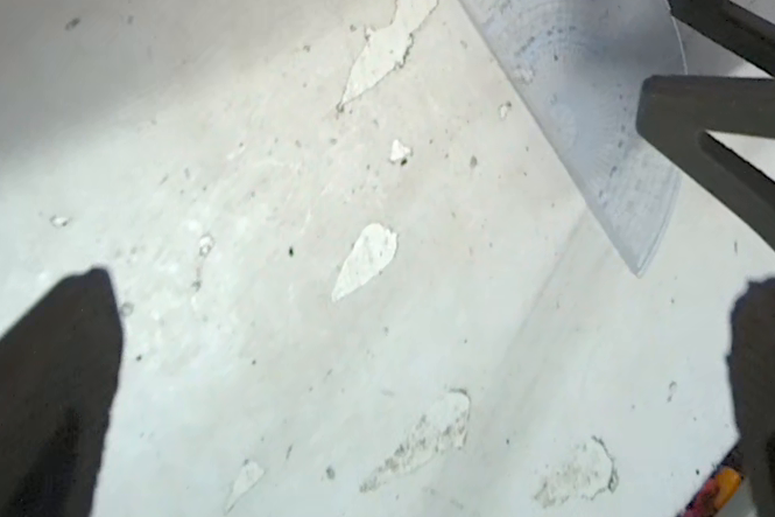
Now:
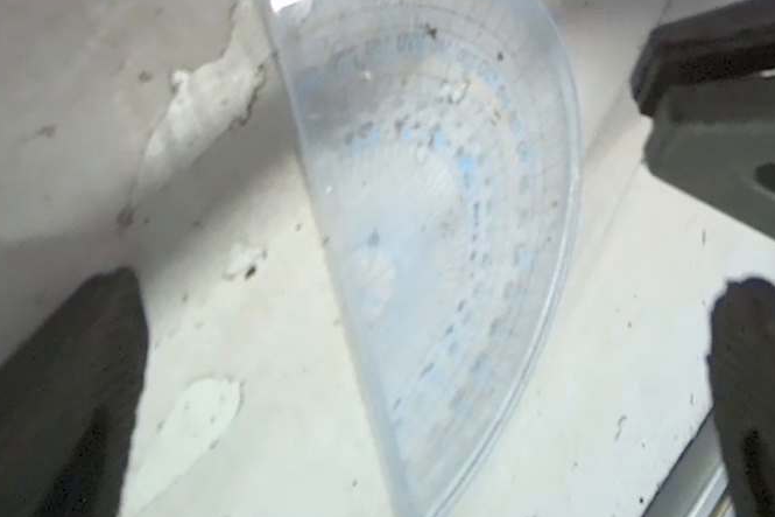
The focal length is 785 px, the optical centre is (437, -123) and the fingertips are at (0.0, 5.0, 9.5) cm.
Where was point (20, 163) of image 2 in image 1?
[293, 63]
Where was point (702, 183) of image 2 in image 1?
[666, 142]
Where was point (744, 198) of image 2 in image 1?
[696, 161]
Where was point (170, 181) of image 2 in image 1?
[362, 92]
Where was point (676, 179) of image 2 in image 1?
[651, 136]
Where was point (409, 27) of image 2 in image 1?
[497, 25]
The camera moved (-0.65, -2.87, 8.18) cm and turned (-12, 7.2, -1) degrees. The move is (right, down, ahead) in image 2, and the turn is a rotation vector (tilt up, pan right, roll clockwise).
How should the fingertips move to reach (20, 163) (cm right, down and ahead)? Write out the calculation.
Same point in image 1: (293, 63)
Lens distortion: small
Corrected for the turn = (293, 63) rotated by (12, -7.2, 1) degrees = (191, -105)
Disparity in y = -105 - 163 = -268 px
Pixels from centre = -105 - (-123) = 18 px
Depth = (focal length * move down - pixels from centre * move ahead) / disparity = (785 * (-2.87) - 18 * 8.18) / (-268) = (-2252.95 - 147.24) / (-268) = -2400.19 / (-268) = 9.0 cm
Right of the camera ≈ -4.8 cm
Down from the camera ≈ 3.1 cm
From the fingertips = (right, down, depth) - fingertips = (-4.8, 3.1, 9.0) - (0.0, 5.0, 9.5) = (-4.8, -1.9, -0.5) cm
Between the fingers? no
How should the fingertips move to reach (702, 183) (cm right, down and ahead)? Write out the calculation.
Same point in image 1: (666, 142)
Lens distortion: small
Corrected for the turn = (666, 142) rotated by (12, -7.2, 1) degrees = (551, -33)
Disparity in y = -33 - 183 = -216 px
Pixels from centre = -33 - (-123) = 90 px
Depth = (focal length * move down - pixels from centre * move ahead) / disparity = (785 * (-2.87) - 90 * 8.18) / (-216) = (-2252.95 - 736.2) / (-216) = -2989.15 / (-216) = 13.8 cm
Right of the camera ≈ 4.7 cm
Down from the camera ≈ 5.0 cm
From the fingertips = (right, down, depth) - fingertips = (4.7, 5.0, 13.8) - (0.0, 5.0, 9.5) = (4.7, 0.0, 4.3) cm
Between the fingers? no
